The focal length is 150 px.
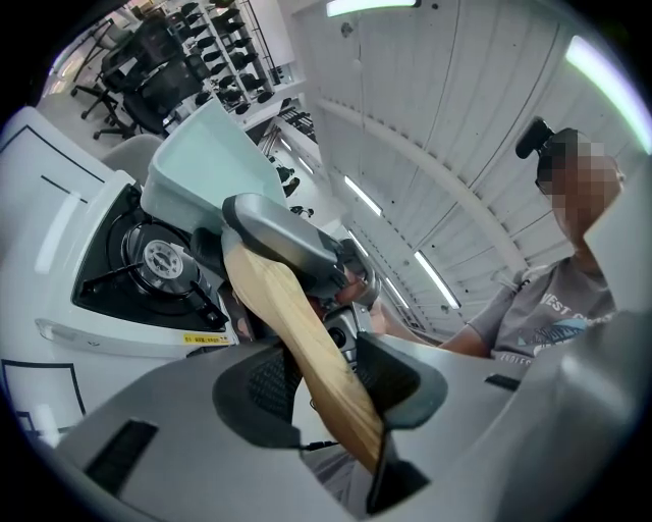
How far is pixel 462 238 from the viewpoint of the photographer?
1819 mm

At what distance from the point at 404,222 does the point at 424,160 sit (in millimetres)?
1575

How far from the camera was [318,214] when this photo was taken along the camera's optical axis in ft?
15.826

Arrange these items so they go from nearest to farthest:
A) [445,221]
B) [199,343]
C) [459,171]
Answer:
[199,343]
[459,171]
[445,221]

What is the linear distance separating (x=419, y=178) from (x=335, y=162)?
111.88 inches

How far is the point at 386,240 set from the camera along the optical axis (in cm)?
415.8

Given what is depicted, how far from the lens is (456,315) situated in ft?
9.292

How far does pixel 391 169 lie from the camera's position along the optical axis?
234.9cm

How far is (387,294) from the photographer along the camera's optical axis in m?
5.313

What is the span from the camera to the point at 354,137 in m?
2.557

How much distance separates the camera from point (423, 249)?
9.561 feet

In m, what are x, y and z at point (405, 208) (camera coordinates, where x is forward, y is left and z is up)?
(2.694, -1.500, 1.020)

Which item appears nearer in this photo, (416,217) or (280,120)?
(416,217)

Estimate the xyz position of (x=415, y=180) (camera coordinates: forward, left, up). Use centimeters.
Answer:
(204.9, -135.4, 125.3)

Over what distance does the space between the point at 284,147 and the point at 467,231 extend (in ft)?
20.528

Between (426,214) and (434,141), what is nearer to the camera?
(434,141)

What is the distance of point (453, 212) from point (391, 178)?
1.282 metres

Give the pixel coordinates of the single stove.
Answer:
(102,306)
